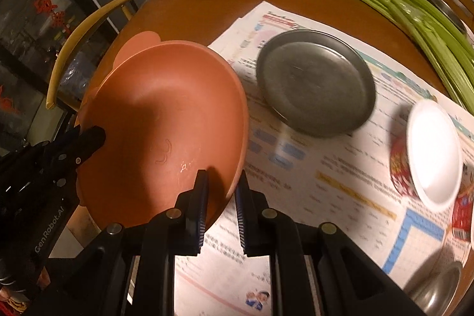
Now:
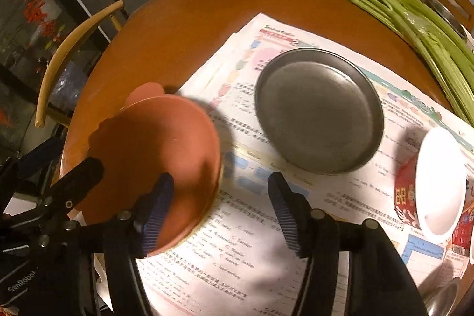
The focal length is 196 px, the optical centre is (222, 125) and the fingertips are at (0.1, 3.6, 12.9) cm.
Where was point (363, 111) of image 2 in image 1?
[357, 86]
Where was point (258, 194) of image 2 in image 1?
[257, 153]
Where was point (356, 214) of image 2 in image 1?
[351, 179]
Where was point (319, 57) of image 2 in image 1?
[316, 38]
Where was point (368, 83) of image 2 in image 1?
[362, 63]
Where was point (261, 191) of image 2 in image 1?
[260, 150]
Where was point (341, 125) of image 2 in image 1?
[336, 96]
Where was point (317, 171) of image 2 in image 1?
[313, 134]
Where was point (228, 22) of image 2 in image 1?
[234, 8]
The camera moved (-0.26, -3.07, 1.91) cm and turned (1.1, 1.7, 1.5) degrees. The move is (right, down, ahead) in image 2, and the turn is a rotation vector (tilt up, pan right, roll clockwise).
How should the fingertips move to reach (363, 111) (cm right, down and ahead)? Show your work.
In image 1: (357, 86)
Lens distortion: too large to triangulate
Depth by eye ≈ 17.3 cm
Right of the camera ≈ 15.4 cm
Down from the camera ≈ -1.5 cm
Offset = (right, down, depth) - fingertips = (15.4, -1.5, 17.3) - (0.1, 3.6, 12.9) = (15.3, -5.1, 4.4) cm
Between the fingers? no
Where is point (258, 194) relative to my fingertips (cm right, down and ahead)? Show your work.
In image 1: (257, 153)
Lens distortion: too large to triangulate
Depth by eye ≈ 16.1 cm
Right of the camera ≈ 3.1 cm
Down from the camera ≈ 6.0 cm
Offset = (right, down, depth) - fingertips = (3.1, 6.0, 16.1) - (0.1, 3.6, 12.9) = (3.0, 2.4, 3.2) cm
Between the fingers? no
